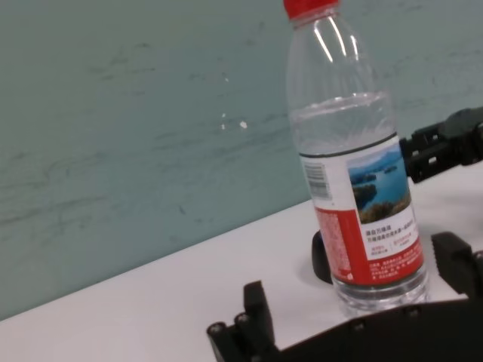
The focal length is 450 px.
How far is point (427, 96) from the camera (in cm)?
65.9
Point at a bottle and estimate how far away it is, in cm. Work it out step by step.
Location: (343, 126)
Edge pixels: (301, 162), (398, 141)
Span in the image = sqrt((398 - 301)^2 + (162 - 141)^2) = 99 px
True span: about 5.9 cm
Distance from the camera = focal length * true span / span in the image = 450 * 5.9 / 99 = 26.8 cm
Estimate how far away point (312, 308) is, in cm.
35.6
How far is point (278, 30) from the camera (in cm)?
56.4
